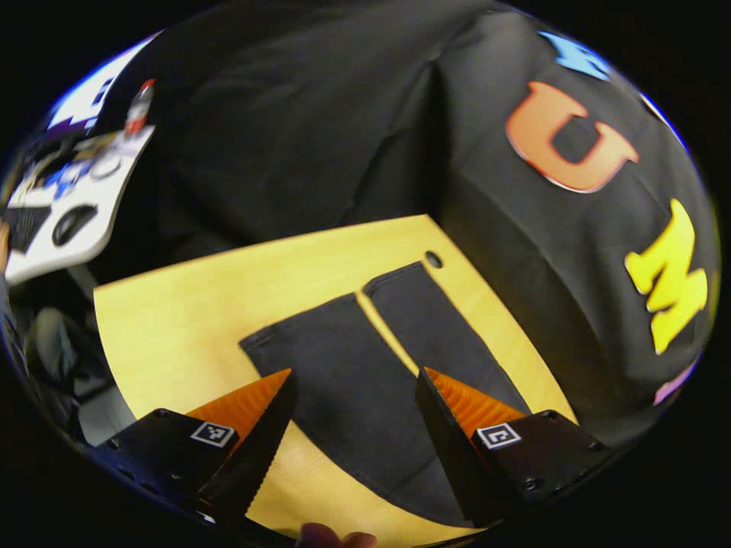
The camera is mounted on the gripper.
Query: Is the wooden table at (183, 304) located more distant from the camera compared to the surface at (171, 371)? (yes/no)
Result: yes
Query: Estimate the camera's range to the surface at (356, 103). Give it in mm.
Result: roughly 519 mm
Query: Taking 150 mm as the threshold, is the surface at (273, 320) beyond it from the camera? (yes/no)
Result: yes
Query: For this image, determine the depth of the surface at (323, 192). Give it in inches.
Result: roughly 28.5 in
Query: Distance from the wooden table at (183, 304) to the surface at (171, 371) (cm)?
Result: roughly 9.5 cm
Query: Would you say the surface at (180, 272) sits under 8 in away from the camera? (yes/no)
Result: no
